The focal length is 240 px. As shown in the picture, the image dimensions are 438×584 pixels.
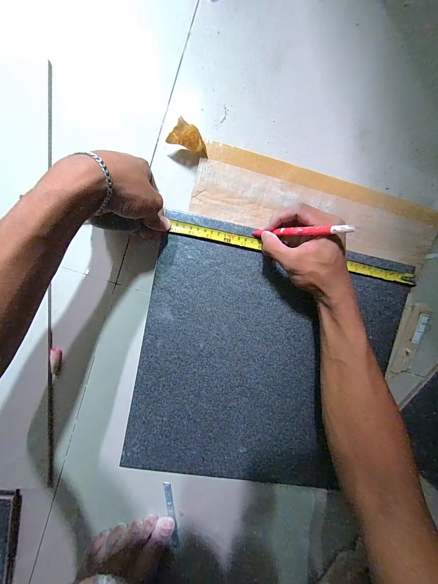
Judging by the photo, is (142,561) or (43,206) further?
(142,561)

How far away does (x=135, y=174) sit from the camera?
25.0cm

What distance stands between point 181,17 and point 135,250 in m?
0.315

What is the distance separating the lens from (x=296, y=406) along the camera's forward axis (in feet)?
1.273

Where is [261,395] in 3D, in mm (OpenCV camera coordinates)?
(67, 165, 381)

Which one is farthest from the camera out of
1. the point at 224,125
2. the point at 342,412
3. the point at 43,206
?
the point at 224,125

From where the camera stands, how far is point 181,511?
41.0 centimetres

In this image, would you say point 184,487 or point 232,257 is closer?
point 232,257

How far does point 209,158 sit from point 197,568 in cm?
67.4

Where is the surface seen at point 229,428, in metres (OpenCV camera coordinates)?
(0.016, 0.217, 0.381)

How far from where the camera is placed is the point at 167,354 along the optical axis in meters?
0.360

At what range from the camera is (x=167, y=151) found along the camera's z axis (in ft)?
1.116

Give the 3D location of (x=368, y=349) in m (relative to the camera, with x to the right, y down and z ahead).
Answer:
(0.185, 0.071, 0.296)

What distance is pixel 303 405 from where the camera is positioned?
389 millimetres

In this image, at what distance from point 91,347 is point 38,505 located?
0.266m

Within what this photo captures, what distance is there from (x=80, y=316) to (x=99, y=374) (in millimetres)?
95

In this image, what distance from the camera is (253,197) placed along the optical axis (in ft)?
1.141

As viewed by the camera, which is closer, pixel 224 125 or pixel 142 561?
pixel 224 125

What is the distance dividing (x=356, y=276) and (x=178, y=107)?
358mm

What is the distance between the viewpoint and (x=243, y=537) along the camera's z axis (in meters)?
0.433

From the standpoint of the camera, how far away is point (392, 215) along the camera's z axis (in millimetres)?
367

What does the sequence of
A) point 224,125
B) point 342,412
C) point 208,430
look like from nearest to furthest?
point 342,412, point 224,125, point 208,430

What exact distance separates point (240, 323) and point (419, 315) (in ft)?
0.965
